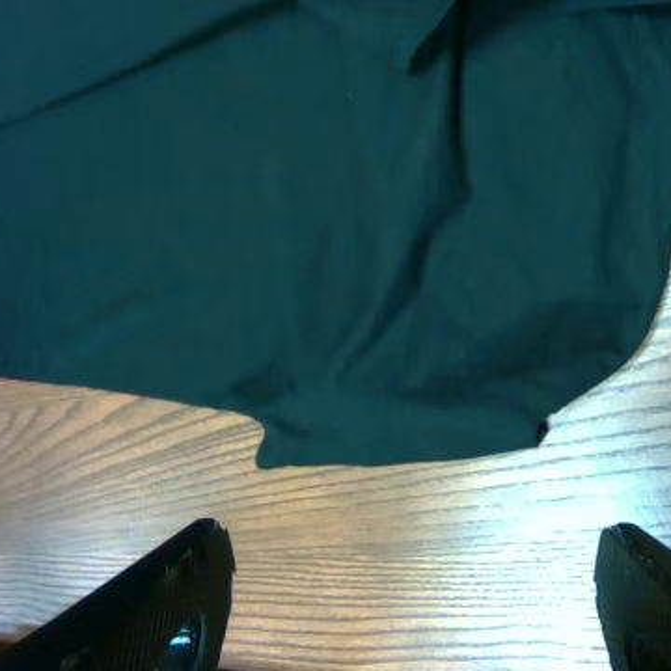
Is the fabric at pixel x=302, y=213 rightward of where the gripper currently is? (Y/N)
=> N.
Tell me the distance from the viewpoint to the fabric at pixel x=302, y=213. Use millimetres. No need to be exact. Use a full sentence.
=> The scene depth at the fabric at pixel x=302, y=213 is 339mm.
